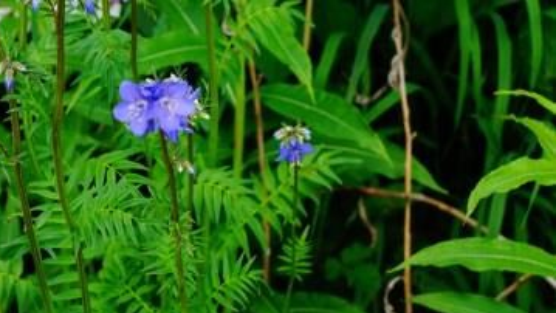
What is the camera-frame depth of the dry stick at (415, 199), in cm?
145.6
